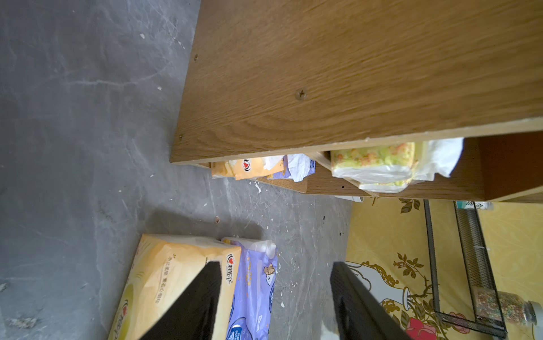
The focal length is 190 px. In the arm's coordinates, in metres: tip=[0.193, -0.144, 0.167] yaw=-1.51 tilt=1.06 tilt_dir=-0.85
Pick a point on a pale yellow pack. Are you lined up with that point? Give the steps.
Pale yellow pack: at (170, 259)
Where the gripper would land if it went straight down: (139, 229)
Offset right in the picture ≈ 0.007 m
Offset up in the picture ≈ -0.019 m
Picture right, in the arm's axes = (cos(yaw), sin(yaw)) = (cos(-1.51), sin(-1.51)) = (0.061, -0.998)
Picture up, in the arm's axes = (-sin(yaw), cos(yaw)) = (0.998, 0.061)
Move = offset right · picture right + offset up · picture up = 0.007 · (0.061, -0.998) + (-0.019) · (0.998, 0.061) = (-0.019, -0.008) m
New position = tip + move = (0.193, -0.144) + (-0.019, -0.008) = (0.174, -0.152) m
Distance to move = √((-0.019)² + (-0.008)²) = 0.021 m
Lined up (within 0.02 m)? 0.021 ≥ 0.02, so no
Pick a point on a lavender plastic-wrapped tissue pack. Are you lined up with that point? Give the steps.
Lavender plastic-wrapped tissue pack: at (253, 293)
Where the gripper would land if it went straight down: (139, 229)
Offset right in the picture ≈ 0.113 m
Offset up in the picture ≈ -0.088 m
Picture right, in the arm's axes = (cos(yaw), sin(yaw)) = (cos(-1.51), sin(-1.51)) = (0.061, -0.998)
Picture up, in the arm's axes = (-sin(yaw), cos(yaw)) = (0.998, 0.061)
Move = offset right · picture right + offset up · picture up = 0.113 · (0.061, -0.998) + (-0.088) · (0.998, 0.061) = (-0.081, -0.118) m
New position = tip + move = (0.193, -0.144) + (-0.081, -0.118) = (0.112, -0.262) m
Distance to move = √((-0.081)² + (-0.118)²) = 0.143 m
Lined up (within 0.02 m)? 0.143 ≥ 0.02, so no
